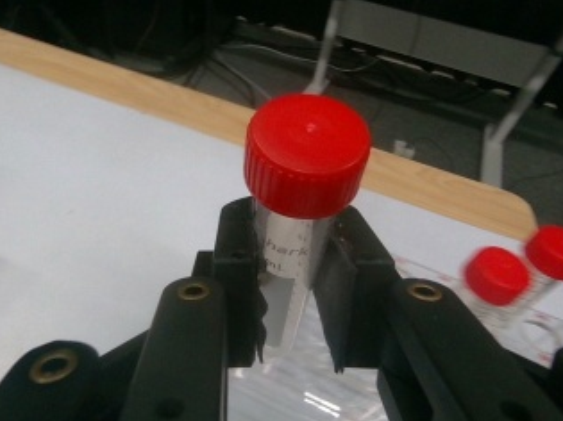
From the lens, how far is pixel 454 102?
1829 mm

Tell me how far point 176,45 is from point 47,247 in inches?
58.05

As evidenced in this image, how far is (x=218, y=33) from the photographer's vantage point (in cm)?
171.5

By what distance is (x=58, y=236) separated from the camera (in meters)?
0.272

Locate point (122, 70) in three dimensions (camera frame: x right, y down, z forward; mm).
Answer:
(-203, -179, 478)

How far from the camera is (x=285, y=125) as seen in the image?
2.63 inches

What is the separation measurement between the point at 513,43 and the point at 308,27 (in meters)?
0.984

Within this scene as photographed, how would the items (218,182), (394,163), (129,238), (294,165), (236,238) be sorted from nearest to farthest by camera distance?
1. (294,165)
2. (236,238)
3. (129,238)
4. (218,182)
5. (394,163)

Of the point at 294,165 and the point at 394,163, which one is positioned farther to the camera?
the point at 394,163

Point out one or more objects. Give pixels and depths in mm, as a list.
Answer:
- red-capped tube (299, 238): 77 mm

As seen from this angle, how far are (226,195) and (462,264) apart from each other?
0.648ft

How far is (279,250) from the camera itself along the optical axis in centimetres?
8.1

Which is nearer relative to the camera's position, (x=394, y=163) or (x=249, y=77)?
(x=394, y=163)

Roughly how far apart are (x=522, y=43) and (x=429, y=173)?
1284 millimetres

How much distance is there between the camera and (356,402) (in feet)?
0.730

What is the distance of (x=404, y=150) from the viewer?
1.489 metres

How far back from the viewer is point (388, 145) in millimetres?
1509

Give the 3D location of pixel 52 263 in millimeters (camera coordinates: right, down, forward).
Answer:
(-159, 37, 256)
